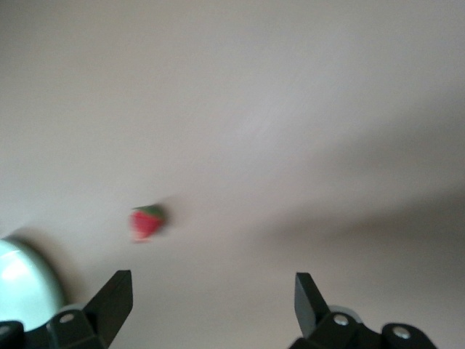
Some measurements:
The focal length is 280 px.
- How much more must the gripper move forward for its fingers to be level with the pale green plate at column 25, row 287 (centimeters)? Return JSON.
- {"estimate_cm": 22.9}
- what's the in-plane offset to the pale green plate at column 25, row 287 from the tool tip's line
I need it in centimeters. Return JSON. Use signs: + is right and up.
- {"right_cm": -28.9, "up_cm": -12.9}
